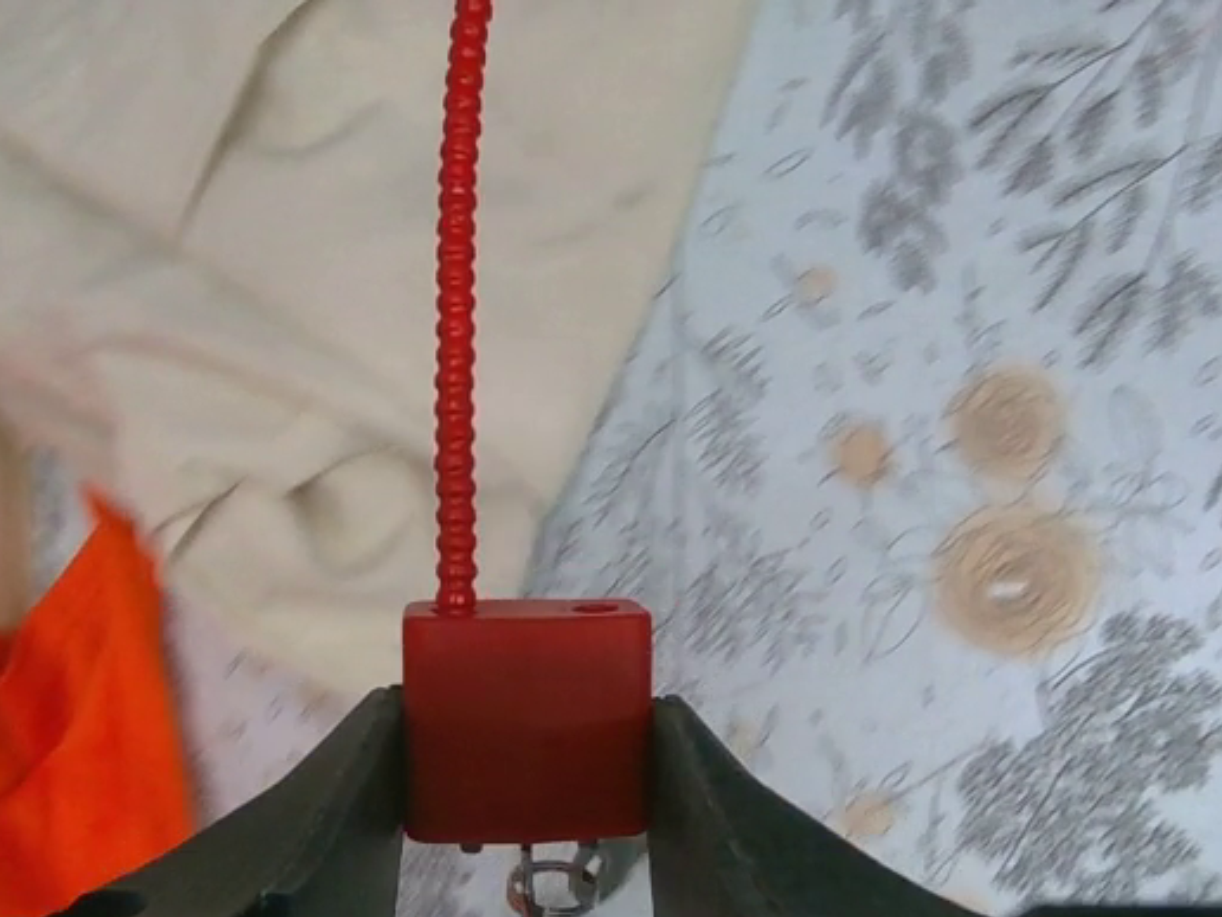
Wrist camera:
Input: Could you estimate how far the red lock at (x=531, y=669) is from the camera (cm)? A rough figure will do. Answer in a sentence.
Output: From where the picture was taken, the red lock at (x=531, y=669) is about 13 centimeters away.
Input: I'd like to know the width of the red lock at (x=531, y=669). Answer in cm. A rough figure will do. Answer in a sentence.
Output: The estimated width of the red lock at (x=531, y=669) is 3 centimeters.
